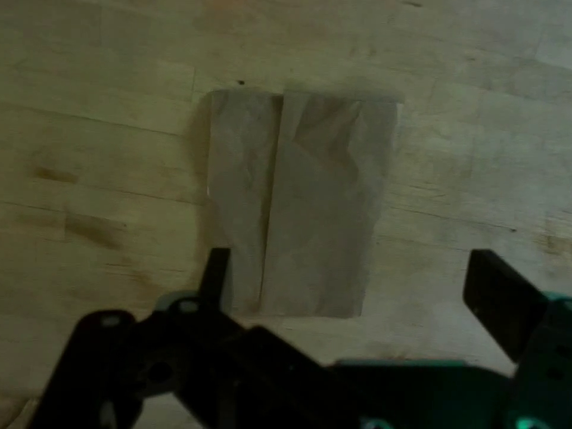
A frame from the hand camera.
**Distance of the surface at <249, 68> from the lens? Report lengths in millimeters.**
Roughly 282 mm.

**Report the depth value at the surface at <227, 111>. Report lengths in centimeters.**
Around 29.0 cm.

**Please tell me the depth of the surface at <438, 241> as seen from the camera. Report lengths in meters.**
0.339 m from the camera.

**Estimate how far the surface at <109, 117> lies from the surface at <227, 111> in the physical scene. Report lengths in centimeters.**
approx 7.9 cm

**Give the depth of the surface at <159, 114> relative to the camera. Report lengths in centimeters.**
That's 28.8 cm.

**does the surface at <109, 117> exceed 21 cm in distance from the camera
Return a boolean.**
true

